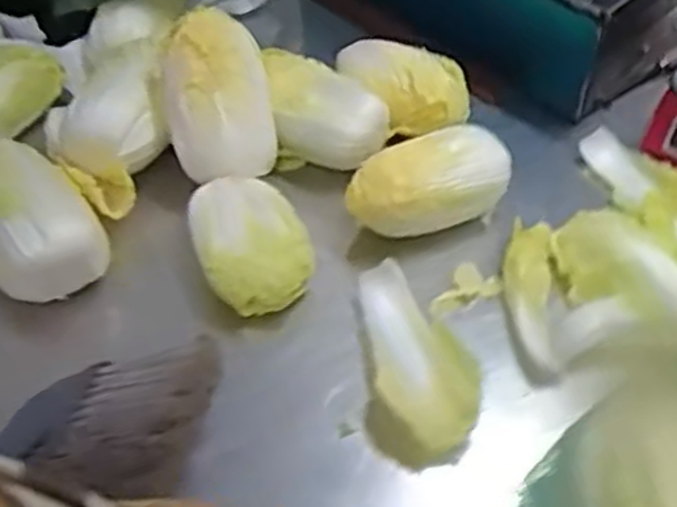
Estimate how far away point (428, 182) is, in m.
0.84
